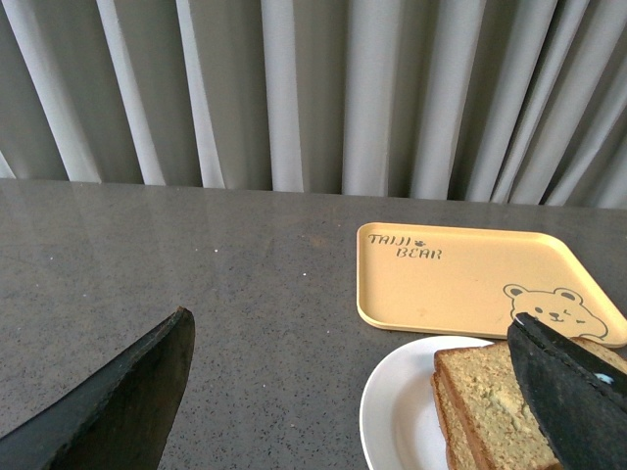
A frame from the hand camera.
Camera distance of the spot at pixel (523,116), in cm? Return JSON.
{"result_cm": 61.7}
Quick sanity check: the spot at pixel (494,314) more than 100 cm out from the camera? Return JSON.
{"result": false}
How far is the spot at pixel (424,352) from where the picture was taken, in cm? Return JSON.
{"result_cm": 38.4}
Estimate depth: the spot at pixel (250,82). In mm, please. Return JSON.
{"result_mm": 663}
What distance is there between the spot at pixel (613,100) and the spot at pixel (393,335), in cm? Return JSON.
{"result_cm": 51.3}
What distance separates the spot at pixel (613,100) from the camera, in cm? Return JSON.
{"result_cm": 59.2}
